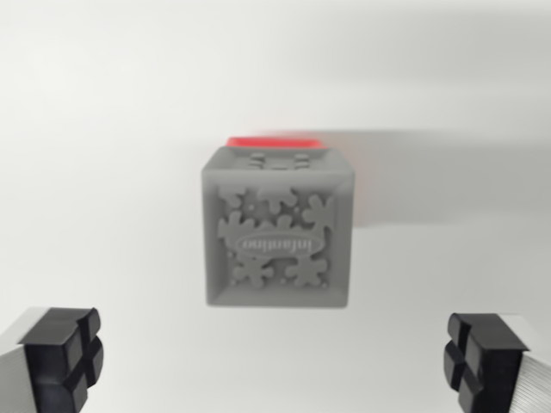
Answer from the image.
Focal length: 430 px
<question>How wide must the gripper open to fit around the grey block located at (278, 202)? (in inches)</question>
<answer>approximately 2.1in</answer>
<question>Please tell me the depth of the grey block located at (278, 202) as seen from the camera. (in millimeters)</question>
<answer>approximately 152mm</answer>
